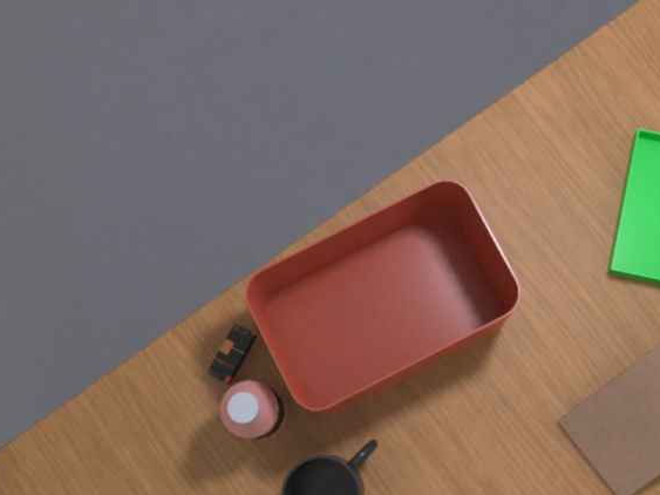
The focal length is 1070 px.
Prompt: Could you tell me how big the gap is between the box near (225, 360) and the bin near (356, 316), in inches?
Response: 0.6

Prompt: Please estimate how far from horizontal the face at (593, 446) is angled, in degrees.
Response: 19

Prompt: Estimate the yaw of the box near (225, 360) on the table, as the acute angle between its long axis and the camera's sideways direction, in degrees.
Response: 61

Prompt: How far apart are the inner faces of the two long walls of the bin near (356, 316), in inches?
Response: 5.8

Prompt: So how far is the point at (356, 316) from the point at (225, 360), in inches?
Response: 5.9

